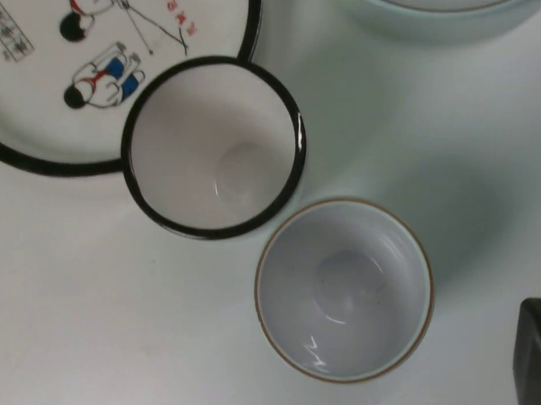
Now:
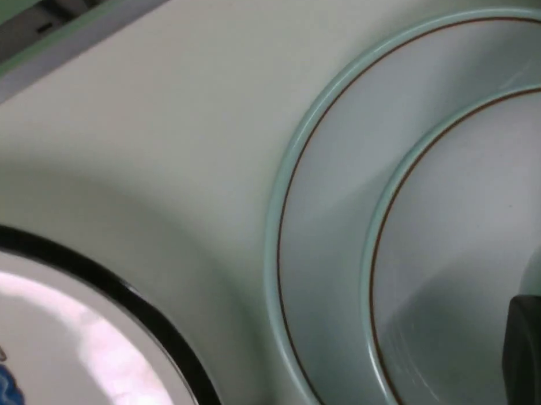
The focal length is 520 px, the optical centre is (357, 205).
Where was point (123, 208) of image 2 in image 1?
out of view
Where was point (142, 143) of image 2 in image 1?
out of view
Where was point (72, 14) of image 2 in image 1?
out of view
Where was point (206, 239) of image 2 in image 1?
out of view
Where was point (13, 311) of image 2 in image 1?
out of view
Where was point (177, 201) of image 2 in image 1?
out of view
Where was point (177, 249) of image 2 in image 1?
out of view
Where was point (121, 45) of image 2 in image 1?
out of view
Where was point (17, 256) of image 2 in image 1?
out of view
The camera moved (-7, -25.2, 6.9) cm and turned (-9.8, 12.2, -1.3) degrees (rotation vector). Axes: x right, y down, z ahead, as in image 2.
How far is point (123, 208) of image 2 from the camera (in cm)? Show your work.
Same point in image 1: out of view, so can't triangulate
Depth by eye ≈ 19.0 cm
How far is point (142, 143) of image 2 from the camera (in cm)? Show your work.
Same point in image 1: out of view, so can't triangulate
Depth by eye ≈ 19.2 cm
